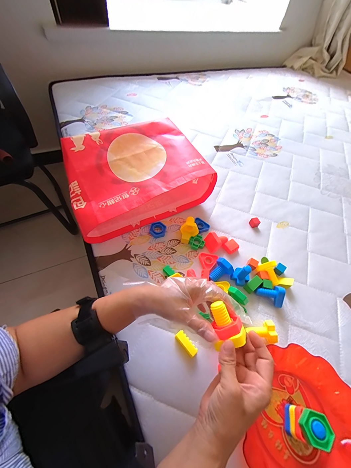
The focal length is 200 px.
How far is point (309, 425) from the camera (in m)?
0.296
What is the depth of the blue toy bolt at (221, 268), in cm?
45.6
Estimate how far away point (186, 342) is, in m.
0.371
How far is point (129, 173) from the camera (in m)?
0.460
